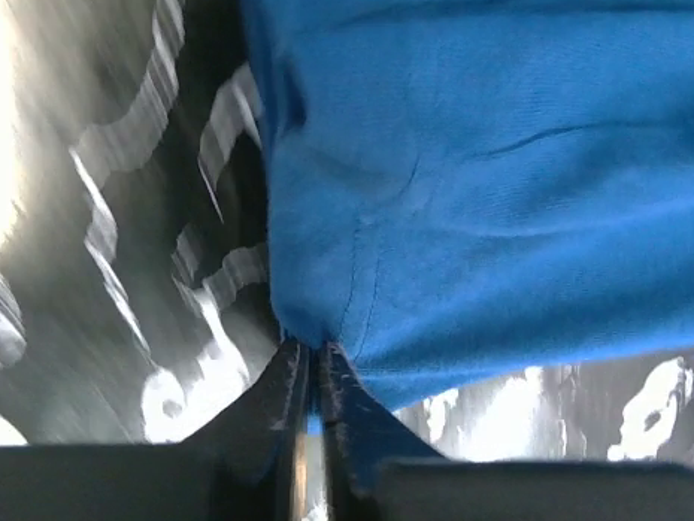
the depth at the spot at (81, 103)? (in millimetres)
approx. 106 millimetres
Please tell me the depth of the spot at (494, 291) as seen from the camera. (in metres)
approx. 0.151 metres
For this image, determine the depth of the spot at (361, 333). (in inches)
approx. 5.6 inches
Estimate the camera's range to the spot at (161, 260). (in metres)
approx. 0.127 metres
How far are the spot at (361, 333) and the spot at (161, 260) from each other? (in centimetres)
approx. 5.0 centimetres
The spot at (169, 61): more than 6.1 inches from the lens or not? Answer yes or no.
no
